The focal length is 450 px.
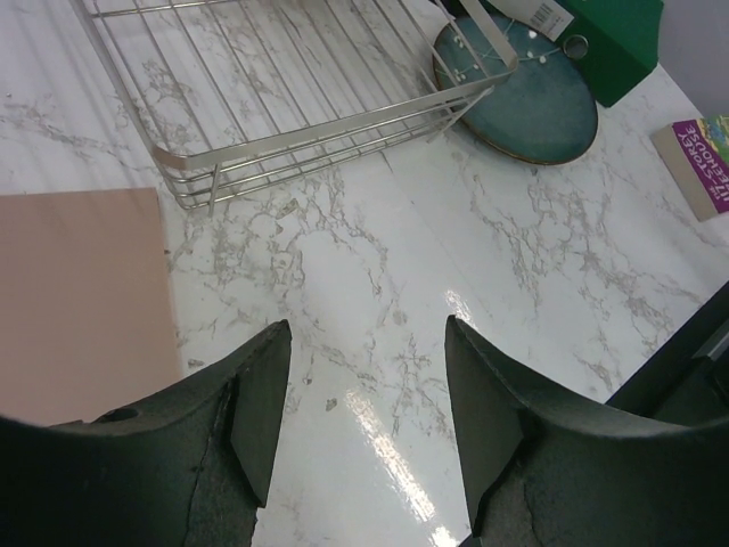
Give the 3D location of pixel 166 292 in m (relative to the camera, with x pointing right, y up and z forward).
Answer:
(-0.145, -0.012, 0.316)

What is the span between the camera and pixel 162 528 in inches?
2.56

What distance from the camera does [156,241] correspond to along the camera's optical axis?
1.059ft

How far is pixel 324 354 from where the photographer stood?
13.88 inches

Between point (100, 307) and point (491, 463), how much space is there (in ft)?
0.969

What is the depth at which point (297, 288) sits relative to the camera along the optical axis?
36.5 cm

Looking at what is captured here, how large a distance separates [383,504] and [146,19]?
47.1 centimetres

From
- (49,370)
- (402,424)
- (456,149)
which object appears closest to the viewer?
(49,370)

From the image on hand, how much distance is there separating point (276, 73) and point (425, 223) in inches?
8.19

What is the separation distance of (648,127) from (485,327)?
16.20 inches

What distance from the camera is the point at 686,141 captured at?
560 mm

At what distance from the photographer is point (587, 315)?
44.7cm

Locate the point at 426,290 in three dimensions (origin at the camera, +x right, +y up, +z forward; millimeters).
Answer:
(50, -13, 401)

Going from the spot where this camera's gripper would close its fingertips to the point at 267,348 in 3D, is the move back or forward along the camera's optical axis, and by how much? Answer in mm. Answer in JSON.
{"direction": "back", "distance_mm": 34}

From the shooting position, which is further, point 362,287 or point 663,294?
point 663,294

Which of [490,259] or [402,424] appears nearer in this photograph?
[402,424]

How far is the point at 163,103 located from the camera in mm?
387

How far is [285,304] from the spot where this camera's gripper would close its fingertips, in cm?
21.8

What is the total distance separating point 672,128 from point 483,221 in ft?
1.047

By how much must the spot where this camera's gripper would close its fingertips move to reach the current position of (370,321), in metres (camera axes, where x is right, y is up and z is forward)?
(0.002, -0.020, 0.225)

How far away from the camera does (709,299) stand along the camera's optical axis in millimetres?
512

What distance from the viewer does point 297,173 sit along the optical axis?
0.399 metres

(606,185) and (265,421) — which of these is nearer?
(265,421)

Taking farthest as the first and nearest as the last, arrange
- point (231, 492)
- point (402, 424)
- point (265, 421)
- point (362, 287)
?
point (362, 287) > point (402, 424) > point (265, 421) > point (231, 492)

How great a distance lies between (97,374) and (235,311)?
0.099m

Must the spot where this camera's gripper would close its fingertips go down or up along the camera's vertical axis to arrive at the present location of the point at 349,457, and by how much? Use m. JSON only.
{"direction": "down", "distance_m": 0.117}

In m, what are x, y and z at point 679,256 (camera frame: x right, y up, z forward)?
(0.364, 0.022, 0.520)
